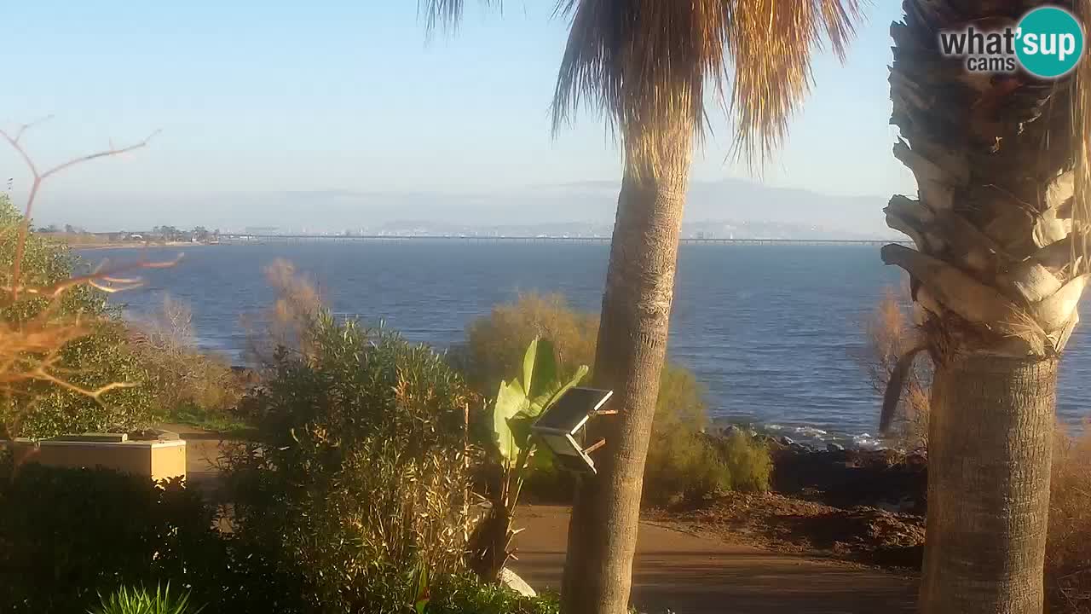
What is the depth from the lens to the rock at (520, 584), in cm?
945.3
